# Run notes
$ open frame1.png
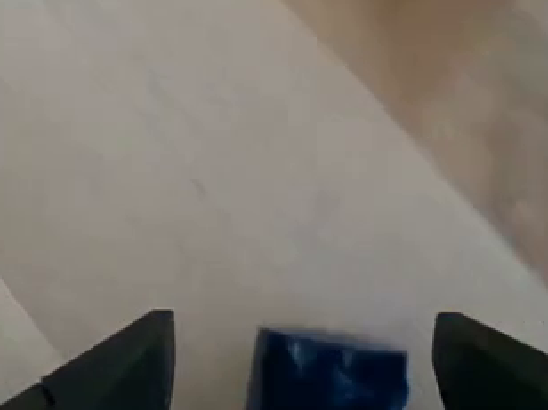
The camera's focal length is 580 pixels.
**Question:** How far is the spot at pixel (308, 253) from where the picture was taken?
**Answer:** 129 millimeters

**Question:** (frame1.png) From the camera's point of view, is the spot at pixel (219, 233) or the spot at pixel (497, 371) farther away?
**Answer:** the spot at pixel (219, 233)

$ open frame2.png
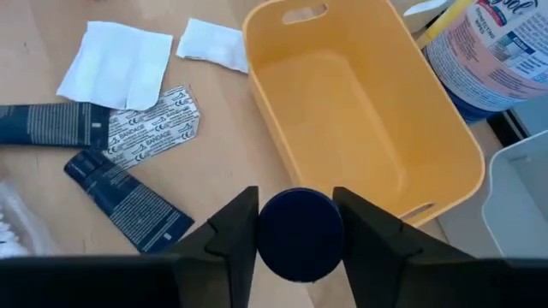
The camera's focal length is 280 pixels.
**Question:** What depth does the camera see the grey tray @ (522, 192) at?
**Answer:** 309 millimeters

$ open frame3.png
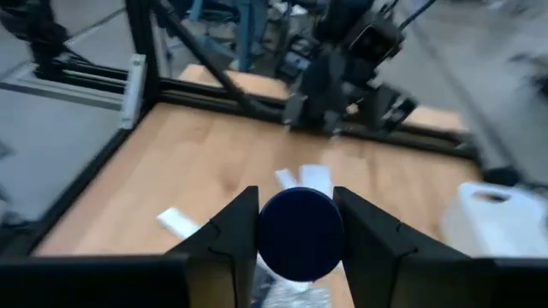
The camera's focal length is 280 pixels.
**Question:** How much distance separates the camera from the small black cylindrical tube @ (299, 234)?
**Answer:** 86 millimeters

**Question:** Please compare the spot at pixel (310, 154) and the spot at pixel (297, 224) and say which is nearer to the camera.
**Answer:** the spot at pixel (297, 224)

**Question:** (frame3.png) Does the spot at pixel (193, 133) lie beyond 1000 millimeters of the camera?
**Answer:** no

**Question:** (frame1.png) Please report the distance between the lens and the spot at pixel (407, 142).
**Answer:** 139 millimeters

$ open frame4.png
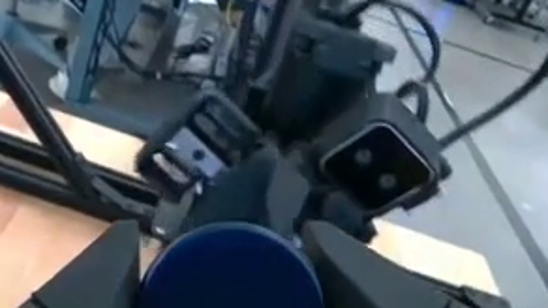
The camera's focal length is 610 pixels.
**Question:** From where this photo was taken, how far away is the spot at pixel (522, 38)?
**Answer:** 5941 millimeters

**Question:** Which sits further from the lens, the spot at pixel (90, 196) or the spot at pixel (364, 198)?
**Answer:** the spot at pixel (90, 196)

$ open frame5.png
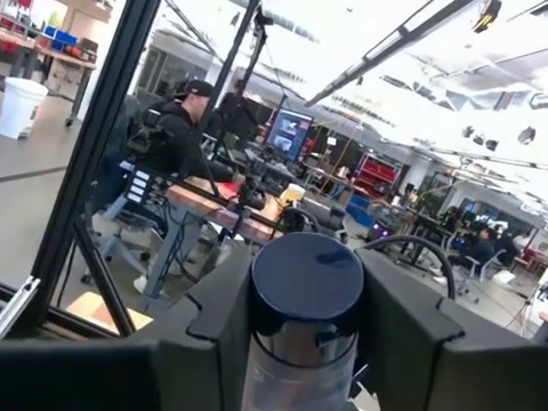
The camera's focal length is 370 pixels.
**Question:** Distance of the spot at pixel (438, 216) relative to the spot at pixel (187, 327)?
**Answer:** 5932 millimeters

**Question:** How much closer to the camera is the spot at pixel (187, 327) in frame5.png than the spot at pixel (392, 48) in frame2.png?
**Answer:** 197 millimeters

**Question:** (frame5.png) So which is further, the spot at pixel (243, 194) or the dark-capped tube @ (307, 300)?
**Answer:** the spot at pixel (243, 194)

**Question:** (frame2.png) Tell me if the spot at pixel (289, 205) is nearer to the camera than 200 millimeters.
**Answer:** yes

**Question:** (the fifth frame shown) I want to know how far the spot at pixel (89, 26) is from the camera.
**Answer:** 4747 millimeters

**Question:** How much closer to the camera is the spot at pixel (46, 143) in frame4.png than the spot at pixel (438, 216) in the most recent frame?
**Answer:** 4853 millimeters

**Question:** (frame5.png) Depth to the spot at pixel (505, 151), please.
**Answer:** 4932 millimeters

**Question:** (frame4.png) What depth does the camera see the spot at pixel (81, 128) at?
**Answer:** 791 millimeters

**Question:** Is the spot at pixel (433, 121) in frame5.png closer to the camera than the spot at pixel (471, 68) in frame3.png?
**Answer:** no

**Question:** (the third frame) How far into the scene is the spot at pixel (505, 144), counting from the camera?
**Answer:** 2147 millimeters

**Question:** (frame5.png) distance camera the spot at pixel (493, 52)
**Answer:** 3785 millimeters

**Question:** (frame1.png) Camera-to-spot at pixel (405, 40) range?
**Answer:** 147 millimeters

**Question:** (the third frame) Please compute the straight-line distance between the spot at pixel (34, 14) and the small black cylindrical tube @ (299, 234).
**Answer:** 728 millimeters

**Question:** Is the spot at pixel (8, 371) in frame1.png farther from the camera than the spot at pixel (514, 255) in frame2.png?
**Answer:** no

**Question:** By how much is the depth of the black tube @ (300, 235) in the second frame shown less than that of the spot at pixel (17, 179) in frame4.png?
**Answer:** 557 millimeters

